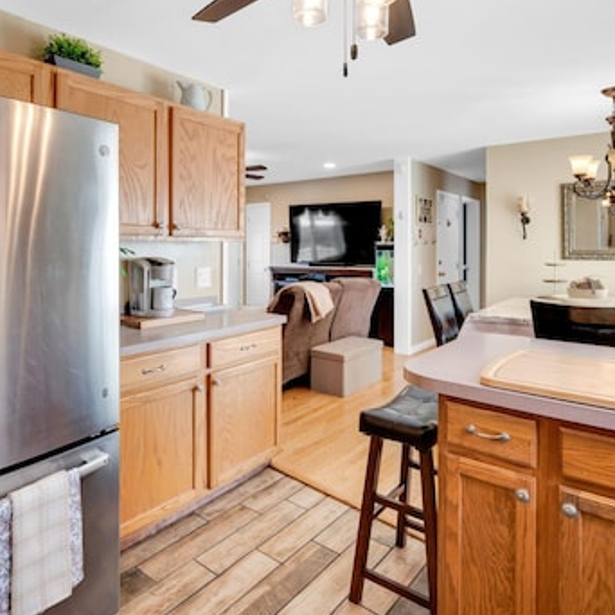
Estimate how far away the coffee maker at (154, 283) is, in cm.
242.6
